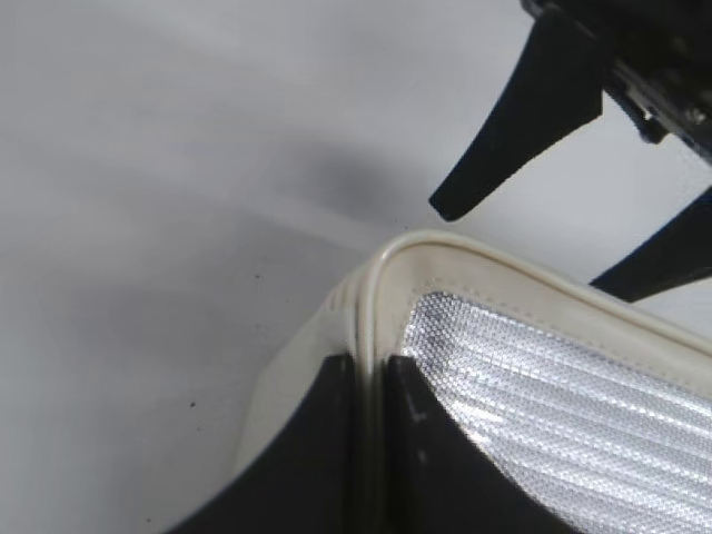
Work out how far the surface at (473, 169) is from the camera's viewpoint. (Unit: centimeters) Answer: It's about 20.2 centimeters away.
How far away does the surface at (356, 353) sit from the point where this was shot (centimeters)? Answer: It's about 11.9 centimeters away.
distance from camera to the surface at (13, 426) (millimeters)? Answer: Approximately 219 millimeters.
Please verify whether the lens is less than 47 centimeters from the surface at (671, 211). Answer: Yes
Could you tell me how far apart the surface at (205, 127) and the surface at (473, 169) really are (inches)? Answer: Roughly 5.7 inches in a straight line.
